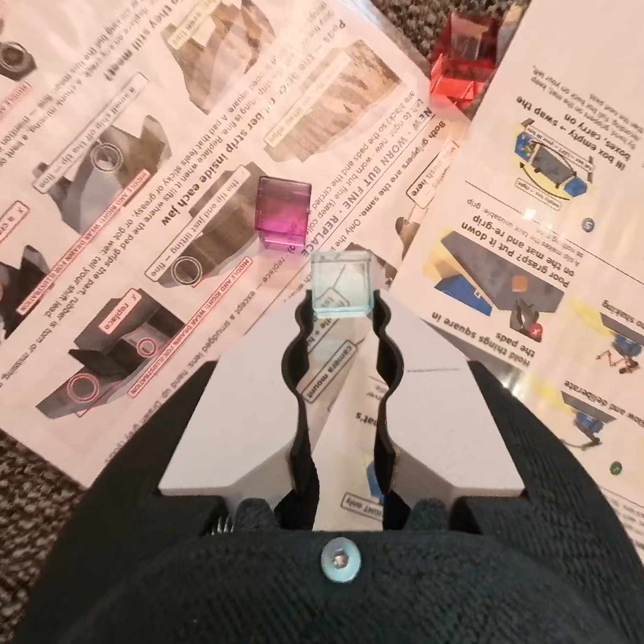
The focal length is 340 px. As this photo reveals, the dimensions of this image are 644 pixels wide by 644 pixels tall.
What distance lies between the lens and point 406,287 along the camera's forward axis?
0.612 feet

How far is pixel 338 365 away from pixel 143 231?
12.2 centimetres

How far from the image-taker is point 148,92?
17.7 cm

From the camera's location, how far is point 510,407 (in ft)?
0.252

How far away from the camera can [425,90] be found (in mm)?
182

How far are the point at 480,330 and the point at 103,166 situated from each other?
0.216 meters

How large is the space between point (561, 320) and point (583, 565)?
7.03 inches

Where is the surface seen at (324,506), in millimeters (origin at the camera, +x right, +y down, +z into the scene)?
(3, 102, 186)

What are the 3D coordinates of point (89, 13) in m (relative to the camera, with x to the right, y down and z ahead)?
(-0.111, -0.149, 0.174)

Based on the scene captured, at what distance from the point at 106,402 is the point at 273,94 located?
0.181 meters

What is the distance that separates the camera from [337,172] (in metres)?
0.183

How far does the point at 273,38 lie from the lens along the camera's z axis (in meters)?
0.178

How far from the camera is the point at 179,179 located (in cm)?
18.0

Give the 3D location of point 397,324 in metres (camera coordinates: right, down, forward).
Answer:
(0.025, 0.001, 0.108)

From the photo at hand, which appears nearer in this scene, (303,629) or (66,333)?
(303,629)

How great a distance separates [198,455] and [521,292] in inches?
7.47

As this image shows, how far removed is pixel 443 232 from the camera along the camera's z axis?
0.186 meters

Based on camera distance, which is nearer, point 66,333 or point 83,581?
point 83,581

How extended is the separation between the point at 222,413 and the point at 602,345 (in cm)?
22.3

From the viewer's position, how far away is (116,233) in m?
0.179
